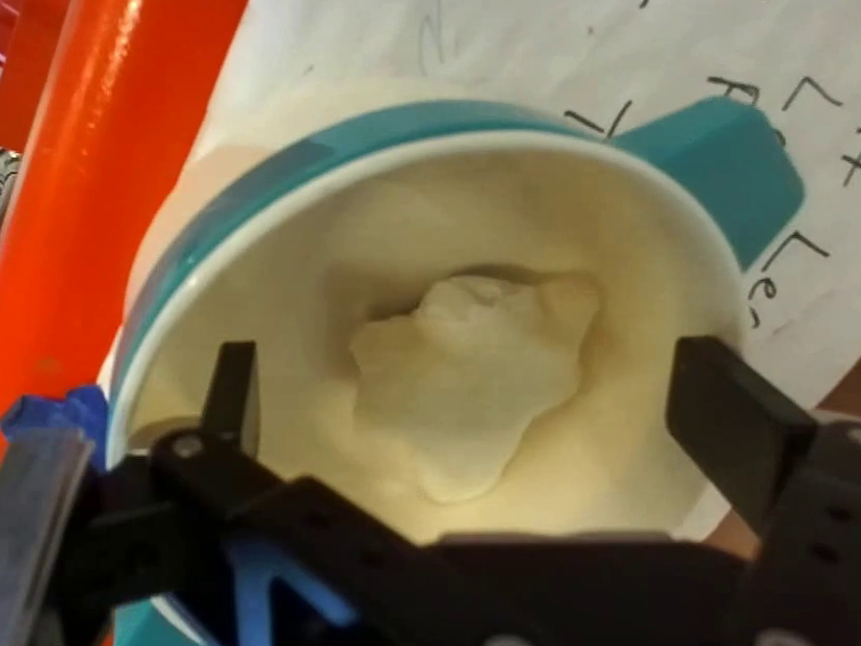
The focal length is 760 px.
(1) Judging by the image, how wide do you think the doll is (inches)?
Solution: 2.3 inches
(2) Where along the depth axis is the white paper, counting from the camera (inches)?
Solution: 6.4 inches
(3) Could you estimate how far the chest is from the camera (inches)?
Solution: 6.9 inches
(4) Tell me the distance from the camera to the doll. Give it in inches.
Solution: 7.3 inches
